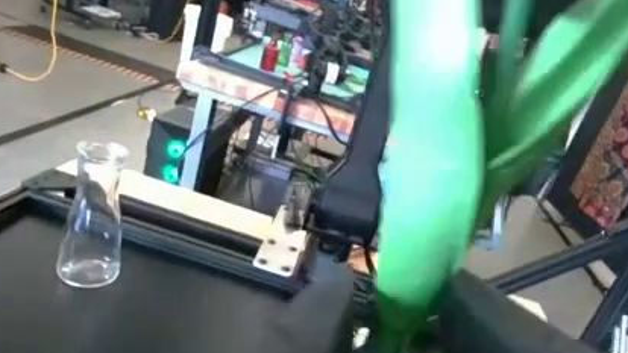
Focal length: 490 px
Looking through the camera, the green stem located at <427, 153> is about 8.9 centimeters away.
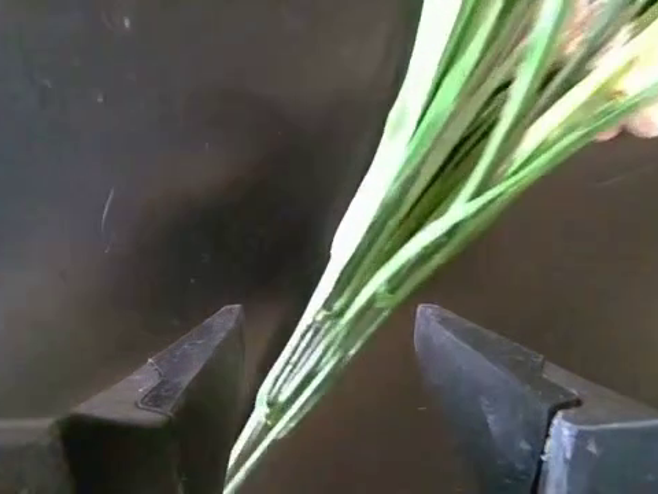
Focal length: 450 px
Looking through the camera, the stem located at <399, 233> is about 12.6 centimeters away.
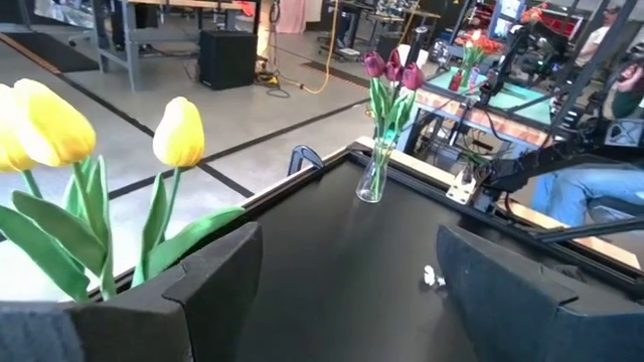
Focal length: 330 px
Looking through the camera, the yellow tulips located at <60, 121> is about 18.1 centimeters away.
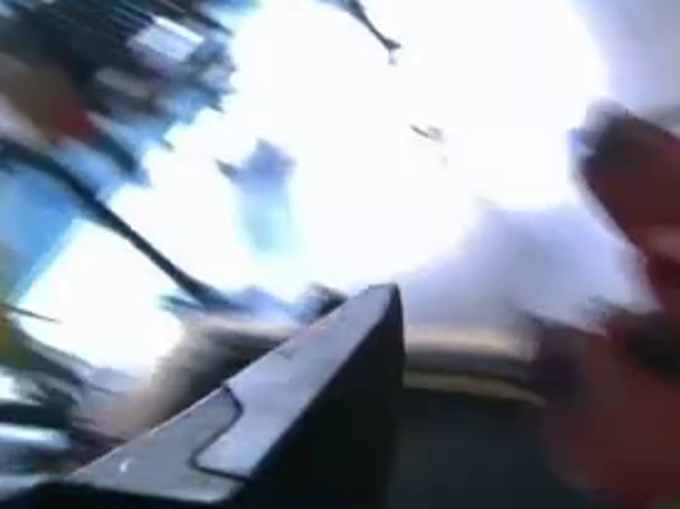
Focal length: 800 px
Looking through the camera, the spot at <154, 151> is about 382.7 centimeters away.
